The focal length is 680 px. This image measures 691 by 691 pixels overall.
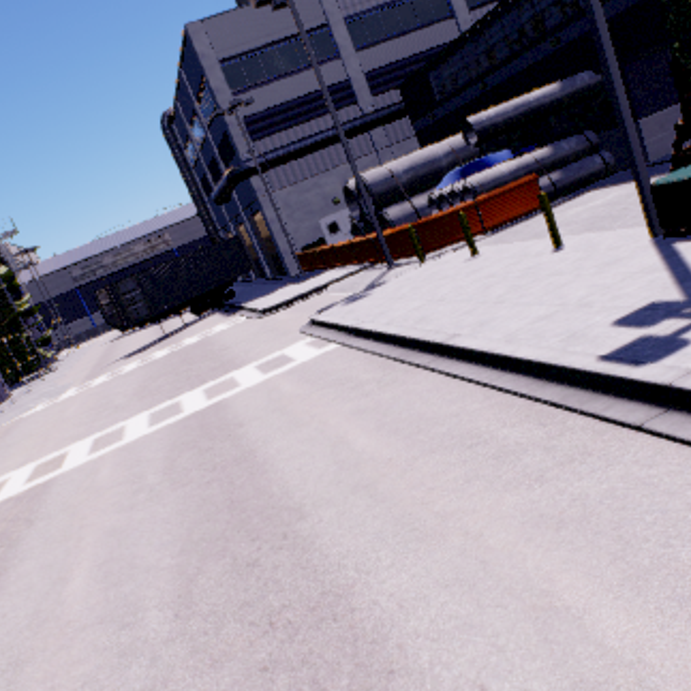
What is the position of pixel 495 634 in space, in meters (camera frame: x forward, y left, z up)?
(4.18, -0.94, -1.82)

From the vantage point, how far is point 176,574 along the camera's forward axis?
6979 mm

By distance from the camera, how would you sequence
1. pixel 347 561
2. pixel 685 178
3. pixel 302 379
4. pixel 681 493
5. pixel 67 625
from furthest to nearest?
pixel 302 379, pixel 685 178, pixel 67 625, pixel 347 561, pixel 681 493

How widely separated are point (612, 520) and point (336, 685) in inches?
89.1

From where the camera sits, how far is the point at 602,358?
727cm

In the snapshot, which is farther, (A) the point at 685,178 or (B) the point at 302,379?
(B) the point at 302,379

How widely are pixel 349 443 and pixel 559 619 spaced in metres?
4.87

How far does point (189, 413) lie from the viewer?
14.8 m

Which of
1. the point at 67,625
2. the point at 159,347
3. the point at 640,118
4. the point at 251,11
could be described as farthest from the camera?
the point at 251,11

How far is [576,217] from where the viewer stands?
19.3 metres

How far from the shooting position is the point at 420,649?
432 centimetres

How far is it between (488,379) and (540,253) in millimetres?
7194

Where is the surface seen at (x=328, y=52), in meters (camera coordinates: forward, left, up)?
(42.12, 0.96, 17.41)

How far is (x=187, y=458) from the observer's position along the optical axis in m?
11.3

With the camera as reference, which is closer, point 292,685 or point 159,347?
point 292,685

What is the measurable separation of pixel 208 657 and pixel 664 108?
2528 cm

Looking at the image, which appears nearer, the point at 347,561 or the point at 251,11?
the point at 347,561

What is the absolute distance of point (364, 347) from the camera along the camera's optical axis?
13.9 meters

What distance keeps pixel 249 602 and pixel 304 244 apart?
37616 mm

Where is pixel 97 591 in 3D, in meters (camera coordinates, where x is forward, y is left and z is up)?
(7.38, 2.70, -2.70)

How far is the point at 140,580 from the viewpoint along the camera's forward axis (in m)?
7.19

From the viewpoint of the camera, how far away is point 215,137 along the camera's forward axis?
4699 centimetres

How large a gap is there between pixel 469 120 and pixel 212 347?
12069 mm
